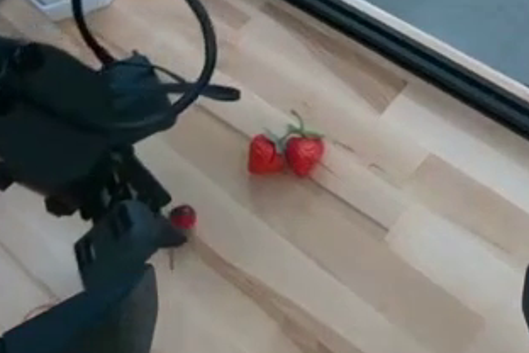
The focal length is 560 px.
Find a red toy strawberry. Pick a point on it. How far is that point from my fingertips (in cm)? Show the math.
Where the fingertips would meet: at (358, 288), depth ≈ 10.9 cm
Red toy strawberry: at (304, 145), depth ≈ 45.2 cm
Forward = object depth - fingertip depth = 45.2 - 10.9 = 34.3 cm
Right of the fingertips ≈ -1.1 cm
Down from the fingertips ≈ -5.8 cm
Total distance = √(forward² + right² + down²) = √(34.3² + (-1.1)² + (-5.8)²) = 34.8 cm
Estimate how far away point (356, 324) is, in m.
0.417
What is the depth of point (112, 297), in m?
0.088
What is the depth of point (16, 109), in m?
0.247
